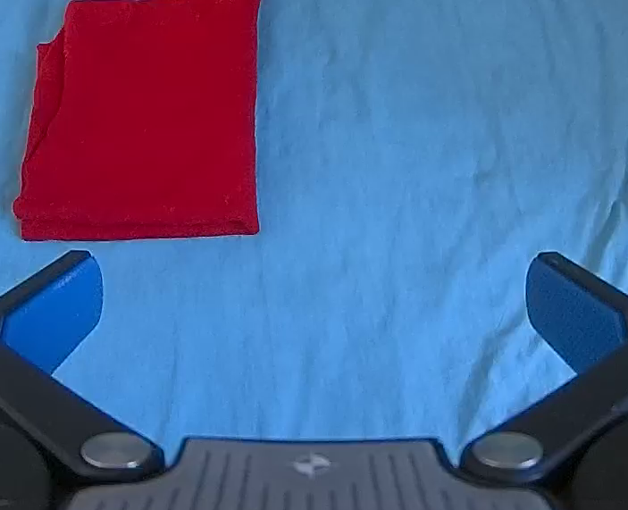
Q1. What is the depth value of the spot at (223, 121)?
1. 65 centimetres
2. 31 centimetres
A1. 1. 65 centimetres

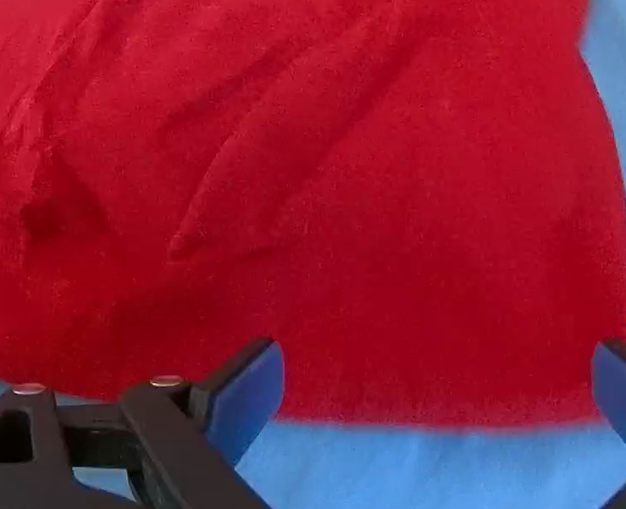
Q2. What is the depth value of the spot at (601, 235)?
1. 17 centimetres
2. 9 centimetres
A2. 1. 17 centimetres

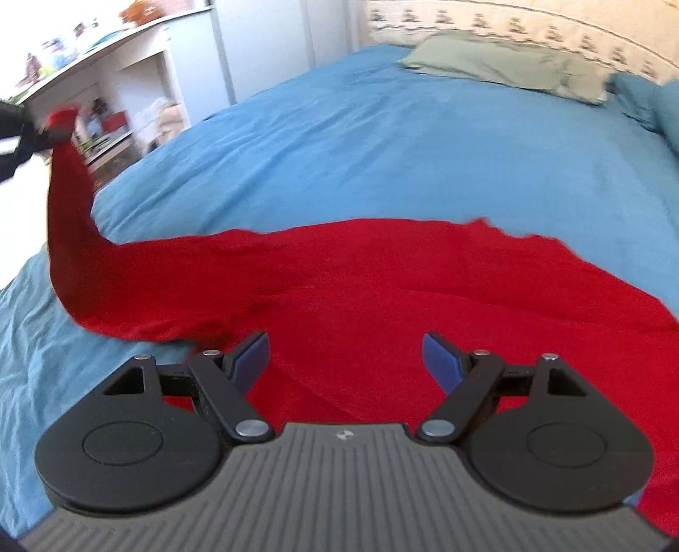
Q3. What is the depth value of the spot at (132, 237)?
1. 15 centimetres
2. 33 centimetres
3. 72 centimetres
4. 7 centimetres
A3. 2. 33 centimetres

